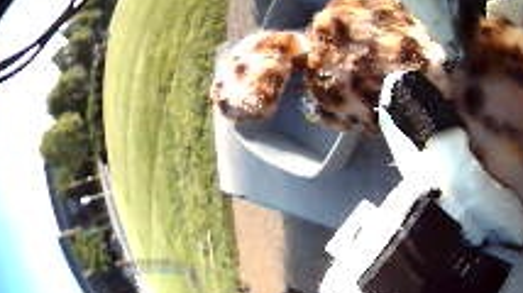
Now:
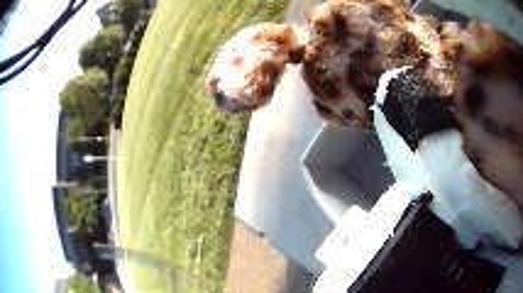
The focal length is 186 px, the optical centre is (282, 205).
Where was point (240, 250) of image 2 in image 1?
[244, 232]
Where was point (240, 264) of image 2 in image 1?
[247, 246]
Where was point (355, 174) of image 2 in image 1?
[281, 129]
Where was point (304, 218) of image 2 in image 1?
[263, 172]
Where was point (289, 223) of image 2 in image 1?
[256, 179]
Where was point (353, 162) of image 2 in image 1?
[277, 122]
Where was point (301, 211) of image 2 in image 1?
[261, 167]
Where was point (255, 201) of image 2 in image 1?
[231, 173]
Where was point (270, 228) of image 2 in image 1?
[246, 188]
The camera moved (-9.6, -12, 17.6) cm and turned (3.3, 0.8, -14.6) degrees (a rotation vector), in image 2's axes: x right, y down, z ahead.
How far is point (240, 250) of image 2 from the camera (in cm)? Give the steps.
Same point in image 1: (244, 232)
Lens distortion: small
With the camera's turn undone = (244, 232) rotated by (-3.3, -0.8, 14.6) degrees = (234, 232)
Disparity in y = 232 - 250 = -18 px
Pixels from centre = 232 - 205 = 27 px
Depth = (focal length * move down - pixels from centre * move ahead) / disparity = (186 * (-12) - 27 * 17.6) / (-18) = (-2232 - 475.2) / (-18) = -2707.2 / (-18) = 150.4 cm
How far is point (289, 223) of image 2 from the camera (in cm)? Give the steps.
Same point in image 1: (256, 179)
Lens distortion: small
With the camera's turn undone = (256, 179) rotated by (-3.3, -0.8, 14.6) degrees = (260, 184)
Disparity in y = 184 - 223 = -39 px
Pixels from centre = 184 - 205 = -21 px
Depth = (focal length * move down - pixels from centre * move ahead) / disparity = (186 * (-12) - (-21) * 17.6) / (-39) = (-2232 - (-369.6)) / (-39) = -1862.4 / (-39) = 47.8 cm
